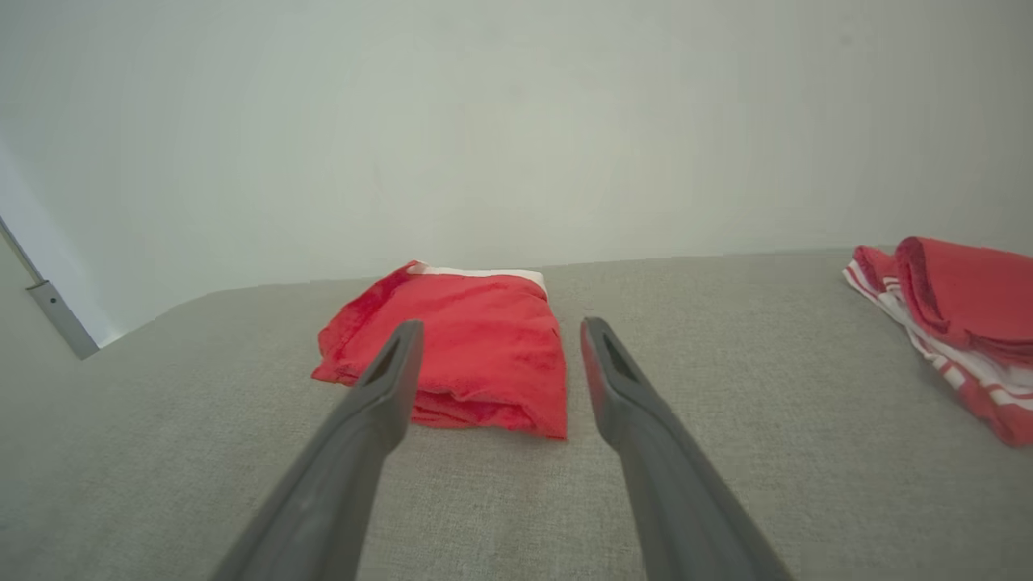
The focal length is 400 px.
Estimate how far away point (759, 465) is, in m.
0.203
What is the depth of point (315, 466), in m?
0.068
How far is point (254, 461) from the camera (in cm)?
26.3
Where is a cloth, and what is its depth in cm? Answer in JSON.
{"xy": [493, 372], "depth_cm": 22.8}
